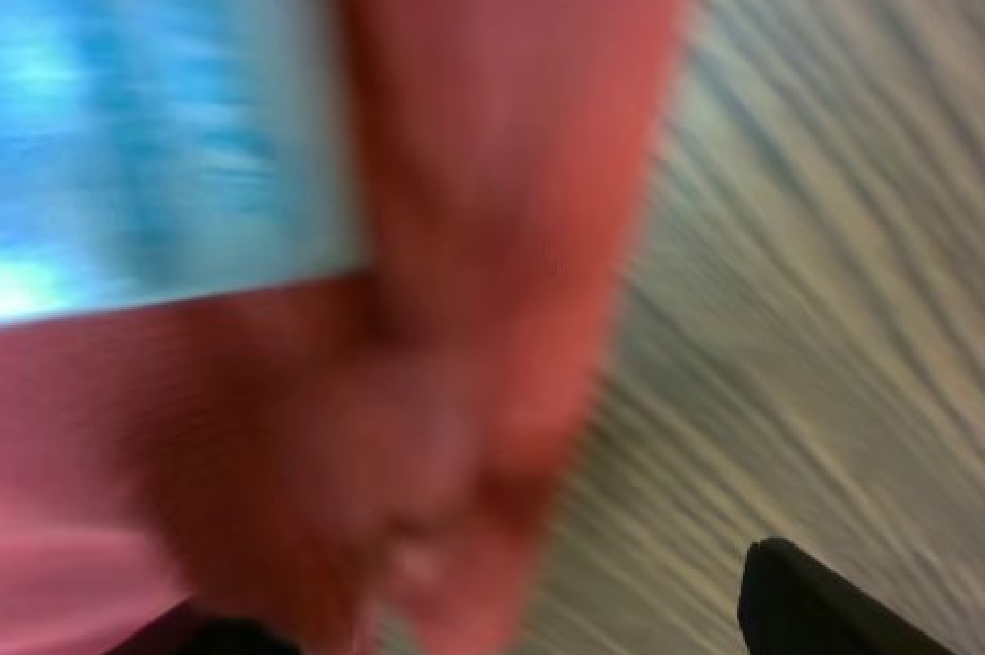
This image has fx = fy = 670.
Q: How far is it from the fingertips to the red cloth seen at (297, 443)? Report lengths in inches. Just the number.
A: 1.9
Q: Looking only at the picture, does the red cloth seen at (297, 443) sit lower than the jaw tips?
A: no
